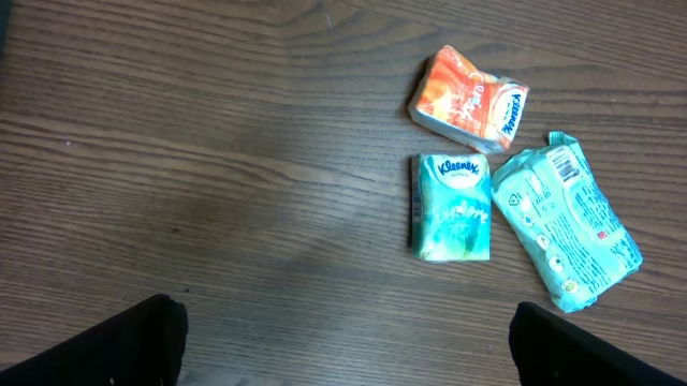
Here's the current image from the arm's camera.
How far must the arm move sideways so the gripper is aligned with the orange box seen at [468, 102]?
A. 8.5 cm to the right
B. 8.5 cm to the left
A
how far till the fingertips are even with the orange box
A. 9.5 cm
B. 5.3 cm
C. 17.2 cm
C
Quick one: fingertip distance to the barcode label?
A. 23.2 cm
B. 13.7 cm
A
